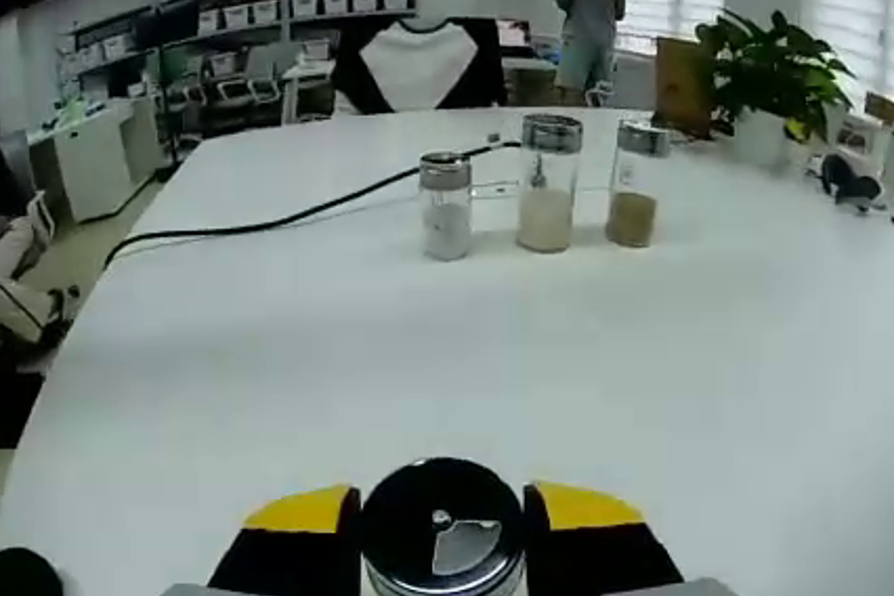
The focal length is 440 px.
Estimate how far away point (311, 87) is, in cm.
325.5
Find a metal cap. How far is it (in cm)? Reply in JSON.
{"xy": [546, 131], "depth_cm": 34.8}
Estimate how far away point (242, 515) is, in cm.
18.3
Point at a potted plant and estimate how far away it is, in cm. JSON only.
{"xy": [775, 76], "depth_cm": 63.6}
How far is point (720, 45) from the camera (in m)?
0.73
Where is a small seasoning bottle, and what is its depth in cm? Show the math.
Position in the image: (443, 171)
Opposite edges: (445, 154), (445, 259)
Size in pixels = 259 - 154 = 105 px
Actual size ≈ 9.2 cm
Distance = focal length * actual size / size in pixels = 440 * 9.2 / 105 = 38.6 cm
